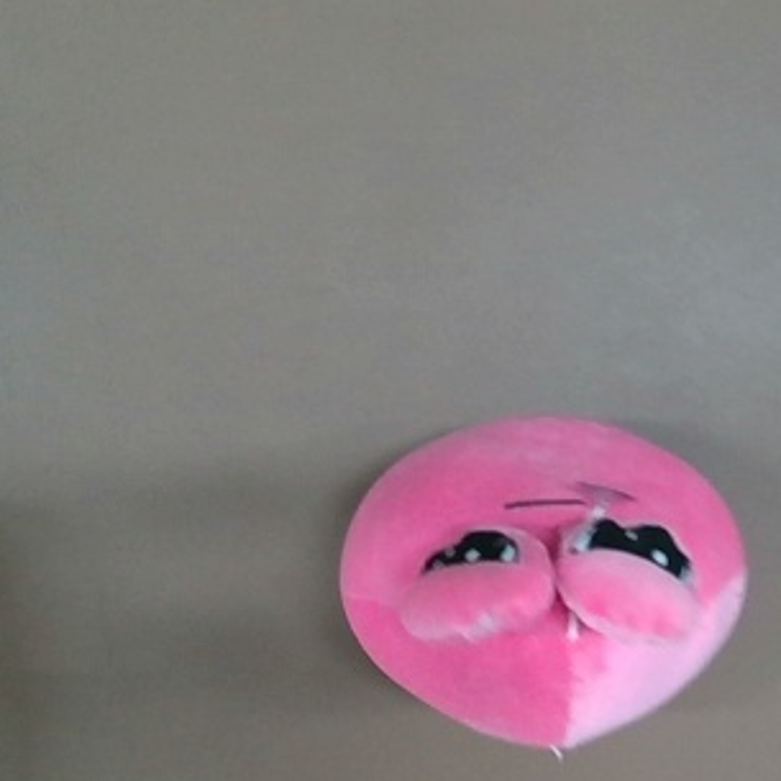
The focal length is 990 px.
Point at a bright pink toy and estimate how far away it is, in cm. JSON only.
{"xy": [544, 572], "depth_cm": 36.5}
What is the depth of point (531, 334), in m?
0.532
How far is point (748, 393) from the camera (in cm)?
53.4
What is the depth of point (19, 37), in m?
0.519
